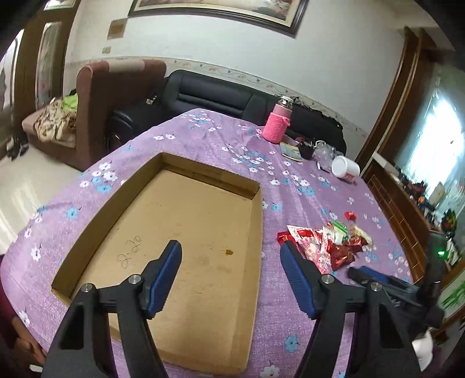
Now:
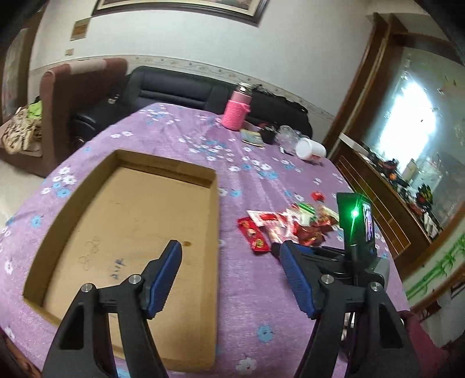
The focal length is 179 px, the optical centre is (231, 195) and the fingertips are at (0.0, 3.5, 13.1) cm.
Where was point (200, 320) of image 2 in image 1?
[235, 327]
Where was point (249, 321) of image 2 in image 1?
[279, 331]
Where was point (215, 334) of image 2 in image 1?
[250, 341]
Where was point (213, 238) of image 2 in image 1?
[256, 250]
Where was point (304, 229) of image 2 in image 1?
[337, 247]
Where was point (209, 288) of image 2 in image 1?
[248, 298]
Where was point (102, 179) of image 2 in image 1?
[145, 180]
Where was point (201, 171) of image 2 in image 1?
[244, 182]
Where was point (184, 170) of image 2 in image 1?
[228, 179]
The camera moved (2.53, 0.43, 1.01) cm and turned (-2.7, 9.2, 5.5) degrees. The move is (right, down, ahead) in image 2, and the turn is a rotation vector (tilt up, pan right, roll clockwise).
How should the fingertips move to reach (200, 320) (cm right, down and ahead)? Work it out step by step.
Same point in image 1: (235, 327)
Lens distortion: too large to triangulate
Depth ≈ 16.1 cm
Right of the camera ≈ -3.4 cm
Down from the camera ≈ 13.9 cm
From the fingertips = (right, down, depth) - fingertips = (-3.4, 13.9, 16.1) - (0.0, 3.5, 13.1) = (-3.4, 10.4, 3.0) cm
Between the fingers? no
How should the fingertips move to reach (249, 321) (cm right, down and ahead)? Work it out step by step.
Same point in image 1: (279, 331)
Lens distortion: too large to triangulate
Depth ≈ 17.8 cm
Right of the camera ≈ 2.2 cm
Down from the camera ≈ 15.4 cm
From the fingertips = (right, down, depth) - fingertips = (2.2, 15.4, 17.8) - (0.0, 3.5, 13.1) = (2.2, 11.9, 4.7) cm
Between the fingers? no
